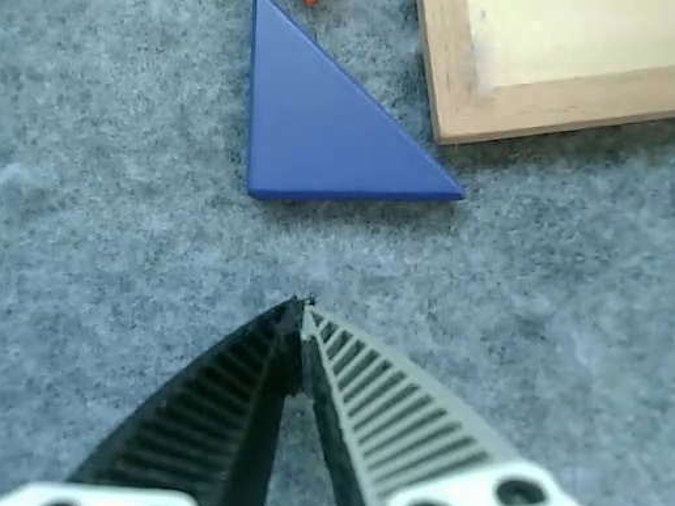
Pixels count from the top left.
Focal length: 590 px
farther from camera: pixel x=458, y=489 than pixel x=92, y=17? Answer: No.
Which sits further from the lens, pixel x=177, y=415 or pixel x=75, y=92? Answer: Pixel x=75, y=92.
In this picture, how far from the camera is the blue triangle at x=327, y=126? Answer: 127 mm.
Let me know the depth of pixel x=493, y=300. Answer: 132 mm.
